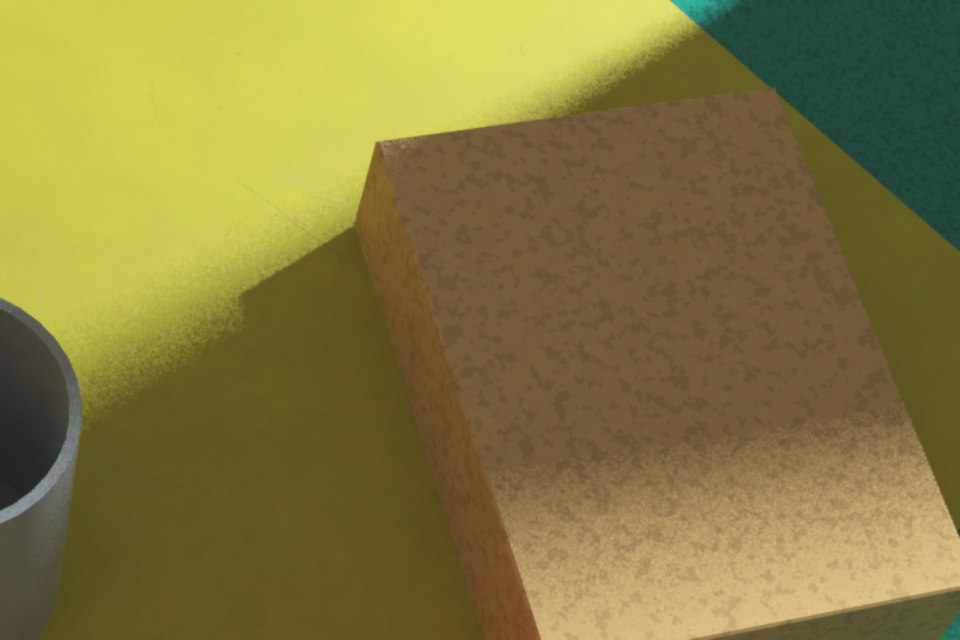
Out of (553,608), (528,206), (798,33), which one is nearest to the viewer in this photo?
(553,608)

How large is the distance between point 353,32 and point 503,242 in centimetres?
12.1

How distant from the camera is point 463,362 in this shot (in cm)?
79.9

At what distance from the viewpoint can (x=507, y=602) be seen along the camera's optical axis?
77.9 centimetres

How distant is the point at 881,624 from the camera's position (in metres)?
0.797

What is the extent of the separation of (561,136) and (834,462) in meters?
0.128

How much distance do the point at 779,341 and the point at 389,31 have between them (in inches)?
6.97

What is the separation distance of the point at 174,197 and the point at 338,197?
1.98 inches

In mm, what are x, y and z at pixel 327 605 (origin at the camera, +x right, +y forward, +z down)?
(-43, 803, 80)

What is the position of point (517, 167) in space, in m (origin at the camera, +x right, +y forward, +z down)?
(0.011, 0.838, -0.045)

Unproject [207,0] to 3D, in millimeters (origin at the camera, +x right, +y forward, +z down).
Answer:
(-86, 907, -101)

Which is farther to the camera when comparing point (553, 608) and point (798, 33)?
point (798, 33)

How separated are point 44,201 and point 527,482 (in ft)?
0.590

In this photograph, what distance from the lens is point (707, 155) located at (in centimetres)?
85.4

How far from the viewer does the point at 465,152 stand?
0.838 metres

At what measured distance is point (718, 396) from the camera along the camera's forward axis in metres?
0.809

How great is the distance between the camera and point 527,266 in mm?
821

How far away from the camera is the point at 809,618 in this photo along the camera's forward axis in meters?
0.777

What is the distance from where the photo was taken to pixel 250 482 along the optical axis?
0.819 m

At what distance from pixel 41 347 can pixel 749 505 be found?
20.2cm

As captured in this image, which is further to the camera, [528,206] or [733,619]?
[528,206]

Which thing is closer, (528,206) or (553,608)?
(553,608)

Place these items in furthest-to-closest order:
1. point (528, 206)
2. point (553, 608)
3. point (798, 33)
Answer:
1. point (798, 33)
2. point (528, 206)
3. point (553, 608)
